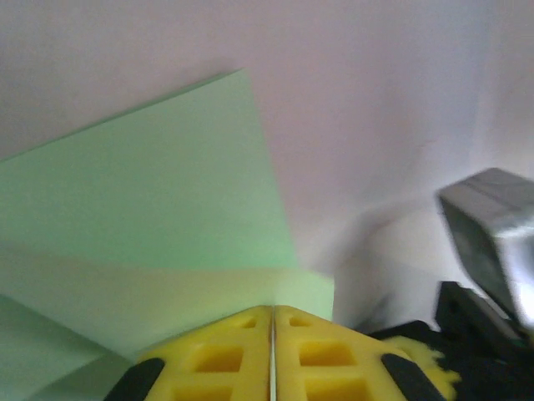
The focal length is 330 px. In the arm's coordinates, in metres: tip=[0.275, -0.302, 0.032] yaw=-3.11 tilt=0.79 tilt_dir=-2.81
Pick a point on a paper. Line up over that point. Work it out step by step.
Paper: at (150, 200)
Spot straight below the gripper: (235, 299)
Error right in the picture ≈ -0.024 m
Error up in the picture ≈ 0.037 m
Picture right, in the arm's axes = (cos(yaw), sin(yaw)) = (cos(-3.11), sin(-3.11)) = (-1.000, -0.032)
Picture up, in the arm's axes = (-sin(yaw), cos(yaw)) = (0.032, -1.000)
Move = error right · picture right + error up · picture up = -0.024 · (-1.000, -0.032) + 0.037 · (0.032, -1.000) = (0.025, -0.036) m
Target = tip + move = (0.275, -0.302) + (0.025, -0.036) = (0.300, -0.338) m
Distance to move = √(0.025² + (-0.036)²) = 0.044 m
Lined up already (within 0.02 m)? 0.044 ≥ 0.02, so no
